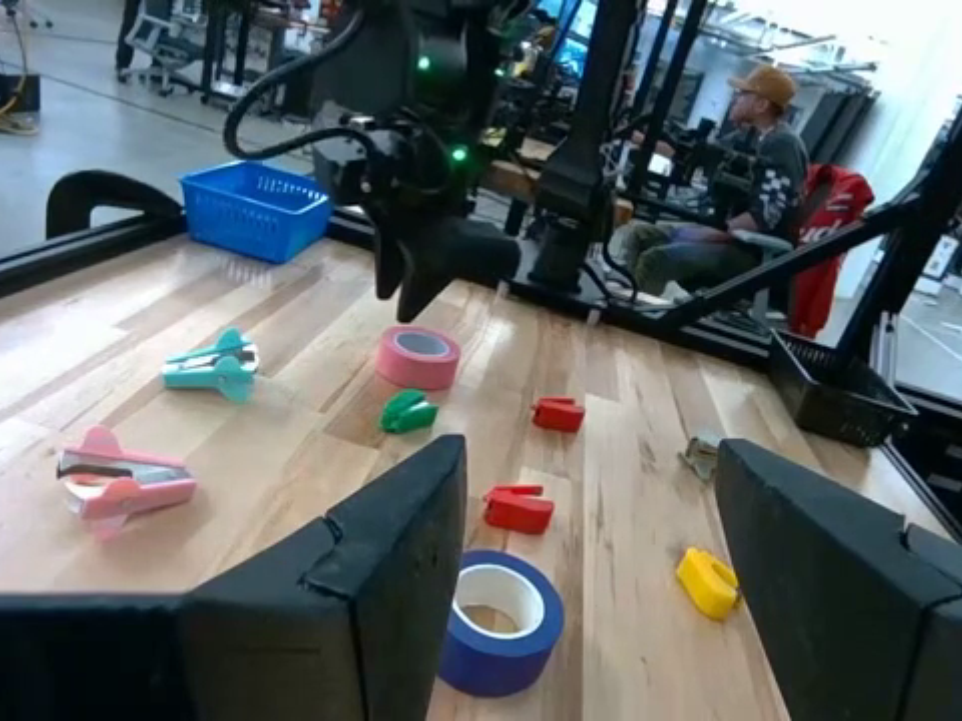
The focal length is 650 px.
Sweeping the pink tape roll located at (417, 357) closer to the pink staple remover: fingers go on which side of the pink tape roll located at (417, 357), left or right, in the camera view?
right
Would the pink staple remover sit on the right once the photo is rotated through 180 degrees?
yes
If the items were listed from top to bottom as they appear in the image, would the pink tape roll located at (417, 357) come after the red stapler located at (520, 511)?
no
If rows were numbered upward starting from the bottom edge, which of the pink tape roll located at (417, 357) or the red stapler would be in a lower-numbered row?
the red stapler
